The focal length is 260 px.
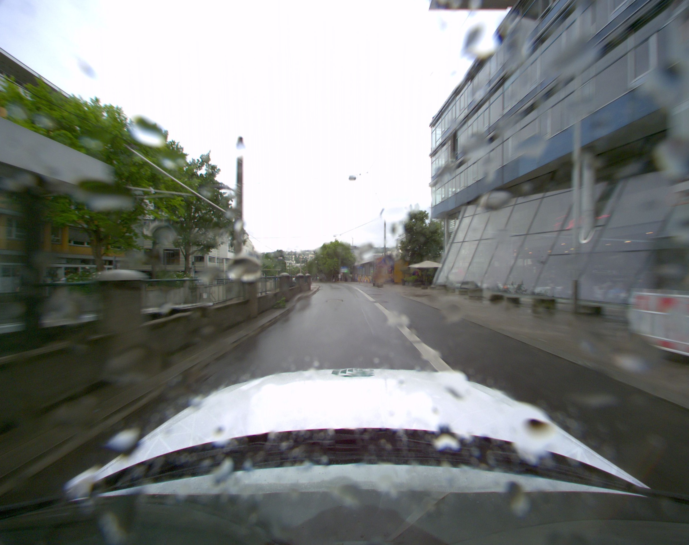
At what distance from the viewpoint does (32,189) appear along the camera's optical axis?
9.15 ft

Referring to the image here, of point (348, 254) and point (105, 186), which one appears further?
point (348, 254)

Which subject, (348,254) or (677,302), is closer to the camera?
(677,302)

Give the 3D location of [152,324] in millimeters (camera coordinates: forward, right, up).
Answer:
(3976, -3033, -816)

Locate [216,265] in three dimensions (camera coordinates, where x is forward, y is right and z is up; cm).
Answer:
(5662, -2913, 106)

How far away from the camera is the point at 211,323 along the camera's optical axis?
573 cm

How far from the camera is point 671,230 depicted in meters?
4.23

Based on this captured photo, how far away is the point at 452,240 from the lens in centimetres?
2339

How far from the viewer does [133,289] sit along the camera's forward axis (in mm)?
3502

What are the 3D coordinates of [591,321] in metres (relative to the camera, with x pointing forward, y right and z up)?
(7.54, 7.07, -1.46)

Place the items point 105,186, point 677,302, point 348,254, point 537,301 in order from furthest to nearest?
1. point 348,254
2. point 537,301
3. point 677,302
4. point 105,186

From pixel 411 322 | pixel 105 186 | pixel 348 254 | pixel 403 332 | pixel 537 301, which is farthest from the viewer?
pixel 348 254

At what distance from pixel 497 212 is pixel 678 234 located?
16.6 m

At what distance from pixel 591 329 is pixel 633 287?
2.19 m

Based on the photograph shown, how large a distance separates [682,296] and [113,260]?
4515 cm

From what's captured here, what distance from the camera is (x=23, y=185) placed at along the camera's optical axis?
9.00 ft

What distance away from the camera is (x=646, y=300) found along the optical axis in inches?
177

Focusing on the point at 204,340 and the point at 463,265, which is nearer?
the point at 204,340

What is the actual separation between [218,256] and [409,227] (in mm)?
43299

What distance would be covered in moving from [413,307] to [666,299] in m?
7.06

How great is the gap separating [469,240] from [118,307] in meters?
22.1

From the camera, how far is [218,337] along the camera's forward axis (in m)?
5.68

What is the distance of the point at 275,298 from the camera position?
10960mm
